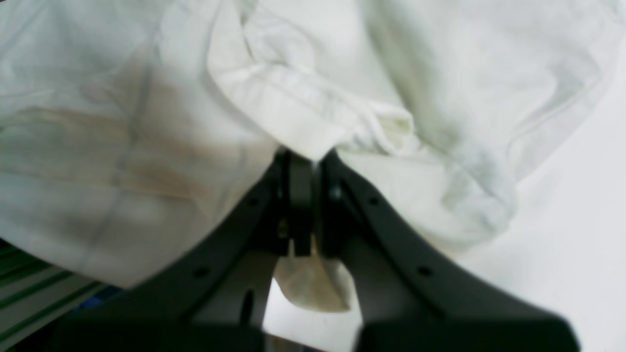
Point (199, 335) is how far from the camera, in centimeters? 3.9 centimeters
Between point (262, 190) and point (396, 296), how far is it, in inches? 2.0 inches
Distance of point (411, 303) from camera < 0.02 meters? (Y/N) N
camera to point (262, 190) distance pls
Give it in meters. 0.090 meters
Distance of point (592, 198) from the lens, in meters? 0.146 meters
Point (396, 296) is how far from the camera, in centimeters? 6.1 centimeters
